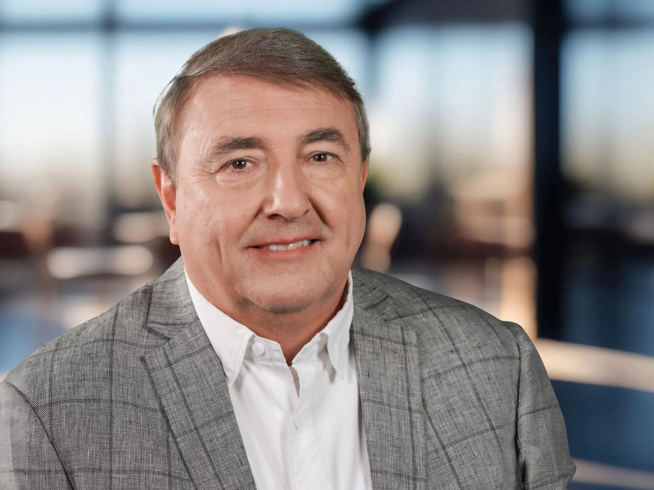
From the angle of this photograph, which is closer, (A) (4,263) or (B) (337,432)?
(B) (337,432)

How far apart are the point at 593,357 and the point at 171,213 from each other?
488 centimetres

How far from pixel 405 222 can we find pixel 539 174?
52.3 inches

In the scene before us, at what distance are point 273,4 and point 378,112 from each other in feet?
4.91

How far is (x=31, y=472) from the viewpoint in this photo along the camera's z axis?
1073mm

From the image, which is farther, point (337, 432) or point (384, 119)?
point (384, 119)

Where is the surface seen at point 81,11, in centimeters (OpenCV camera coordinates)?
(-243, -231, 660)

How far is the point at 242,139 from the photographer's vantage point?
45.9 inches

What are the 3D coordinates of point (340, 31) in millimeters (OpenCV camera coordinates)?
(134, -2099, 6603)

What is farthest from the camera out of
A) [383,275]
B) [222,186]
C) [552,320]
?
[552,320]

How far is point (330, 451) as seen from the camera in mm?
1268

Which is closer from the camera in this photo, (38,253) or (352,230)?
(352,230)

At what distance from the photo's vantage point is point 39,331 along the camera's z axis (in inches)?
233

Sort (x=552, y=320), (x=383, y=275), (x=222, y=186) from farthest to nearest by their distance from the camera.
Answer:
(x=552, y=320), (x=383, y=275), (x=222, y=186)

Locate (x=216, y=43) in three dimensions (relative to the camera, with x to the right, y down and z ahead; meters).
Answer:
(-0.21, -0.38, 1.25)

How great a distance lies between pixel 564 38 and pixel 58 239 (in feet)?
17.3

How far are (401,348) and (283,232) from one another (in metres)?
0.39

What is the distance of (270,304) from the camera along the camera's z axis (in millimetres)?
1181

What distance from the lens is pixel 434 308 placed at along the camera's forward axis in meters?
1.47

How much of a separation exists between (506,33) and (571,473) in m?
5.84

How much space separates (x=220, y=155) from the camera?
1.18 meters

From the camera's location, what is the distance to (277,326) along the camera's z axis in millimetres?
1255

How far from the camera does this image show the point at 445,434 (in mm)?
1277
